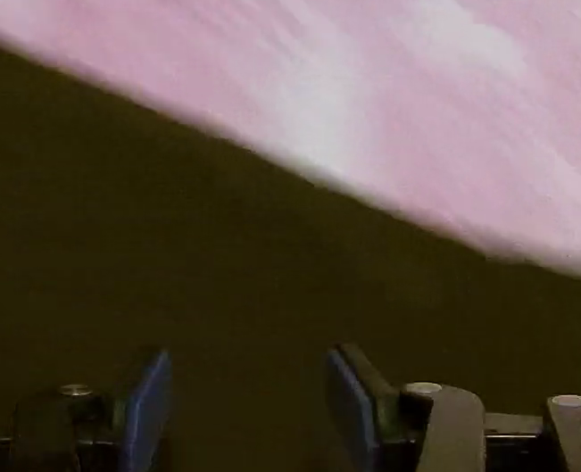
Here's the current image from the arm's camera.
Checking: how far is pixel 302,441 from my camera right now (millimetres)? 198 mm from the camera.
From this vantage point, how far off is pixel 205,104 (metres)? Maybe 0.296 m.
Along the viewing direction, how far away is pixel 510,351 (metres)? It's about 0.240 m away.
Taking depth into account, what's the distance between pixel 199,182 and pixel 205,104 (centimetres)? Close to 4.5 cm.
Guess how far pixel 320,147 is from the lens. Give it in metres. 0.298 m.
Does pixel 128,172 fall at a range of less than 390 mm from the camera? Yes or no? yes
